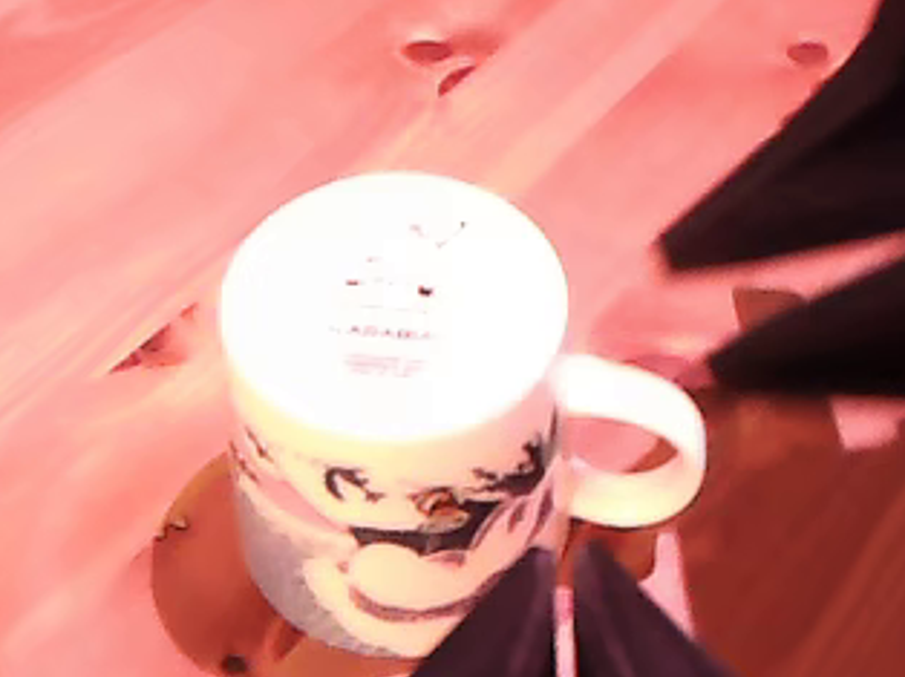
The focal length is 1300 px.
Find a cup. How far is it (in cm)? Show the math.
Position in the image: (393, 312)
Edges: (237, 495), (566, 311)
Apparent size = √((566 − 237)² + (495 − 311)²) = 377 px
Real size ≈ 8.2 cm
Depth = focal length × real size / apparent size = 1300 × 8.2 / 377 = 28.3 cm
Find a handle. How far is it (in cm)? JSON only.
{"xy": [598, 387], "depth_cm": 27.0}
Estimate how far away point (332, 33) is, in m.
0.444
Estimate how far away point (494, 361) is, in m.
0.256
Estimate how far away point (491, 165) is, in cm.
40.6
